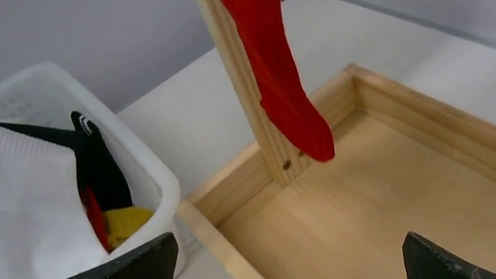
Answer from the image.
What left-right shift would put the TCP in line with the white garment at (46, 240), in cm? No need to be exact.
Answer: Left 19 centimetres.
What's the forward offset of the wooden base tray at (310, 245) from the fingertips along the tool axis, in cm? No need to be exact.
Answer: 9 centimetres.
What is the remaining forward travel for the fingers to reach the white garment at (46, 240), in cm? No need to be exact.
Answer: 8 centimetres.
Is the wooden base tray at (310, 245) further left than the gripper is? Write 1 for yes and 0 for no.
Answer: 0
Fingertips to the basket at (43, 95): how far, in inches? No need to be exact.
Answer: 18 inches.
